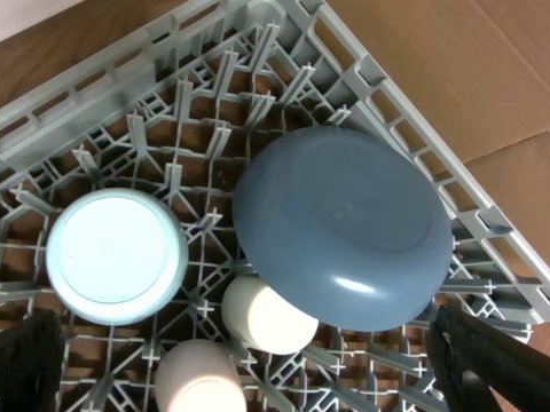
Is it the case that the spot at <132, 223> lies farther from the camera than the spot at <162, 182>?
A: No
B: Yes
A
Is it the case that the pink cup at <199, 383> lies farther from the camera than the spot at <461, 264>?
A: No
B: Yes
A
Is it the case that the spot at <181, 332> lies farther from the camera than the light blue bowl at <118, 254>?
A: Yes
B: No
A
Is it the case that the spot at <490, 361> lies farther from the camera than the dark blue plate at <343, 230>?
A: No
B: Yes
A
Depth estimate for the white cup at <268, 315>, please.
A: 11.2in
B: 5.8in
A
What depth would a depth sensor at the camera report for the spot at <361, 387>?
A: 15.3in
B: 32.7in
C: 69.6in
A
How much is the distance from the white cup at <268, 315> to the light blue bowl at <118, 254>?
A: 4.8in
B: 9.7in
A
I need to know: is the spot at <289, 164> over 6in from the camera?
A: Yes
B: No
A
